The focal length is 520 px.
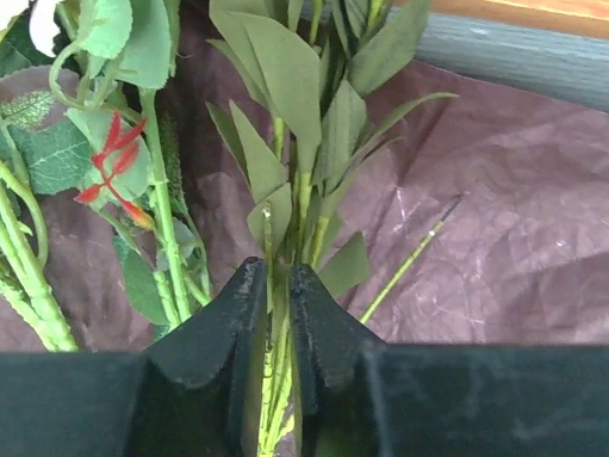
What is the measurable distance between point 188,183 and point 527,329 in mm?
144

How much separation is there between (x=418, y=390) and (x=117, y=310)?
0.193m

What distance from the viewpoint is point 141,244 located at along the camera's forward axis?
165 mm

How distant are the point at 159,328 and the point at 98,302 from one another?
2.7 centimetres

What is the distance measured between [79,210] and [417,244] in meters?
0.131

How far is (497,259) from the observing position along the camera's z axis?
7.98 inches

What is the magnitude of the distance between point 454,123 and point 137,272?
118 millimetres

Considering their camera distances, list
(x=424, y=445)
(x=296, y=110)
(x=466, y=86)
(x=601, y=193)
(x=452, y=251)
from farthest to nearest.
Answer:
(x=452, y=251) > (x=601, y=193) > (x=466, y=86) > (x=296, y=110) > (x=424, y=445)

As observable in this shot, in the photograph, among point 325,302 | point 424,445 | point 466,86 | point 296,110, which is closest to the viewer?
point 424,445

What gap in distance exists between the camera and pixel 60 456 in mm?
30

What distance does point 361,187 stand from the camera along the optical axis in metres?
0.197

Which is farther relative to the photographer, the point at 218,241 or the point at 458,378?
the point at 218,241

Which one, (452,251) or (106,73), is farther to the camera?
(452,251)

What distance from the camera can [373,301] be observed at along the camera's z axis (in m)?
0.211

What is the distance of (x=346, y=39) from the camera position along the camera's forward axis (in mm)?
135

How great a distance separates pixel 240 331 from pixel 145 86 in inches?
2.73

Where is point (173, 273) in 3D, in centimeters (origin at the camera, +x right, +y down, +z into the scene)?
(-4.4, 1.5, 17.2)

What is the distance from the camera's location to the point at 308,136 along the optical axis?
0.134 m

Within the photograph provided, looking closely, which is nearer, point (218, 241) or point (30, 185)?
point (30, 185)

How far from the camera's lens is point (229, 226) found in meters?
0.199

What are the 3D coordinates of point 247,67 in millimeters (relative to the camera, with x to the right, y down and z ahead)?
(-15, -41, 128)

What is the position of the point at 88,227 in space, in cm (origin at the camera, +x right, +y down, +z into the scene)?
(-8.3, -0.1, 19.4)

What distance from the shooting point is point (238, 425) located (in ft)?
0.264
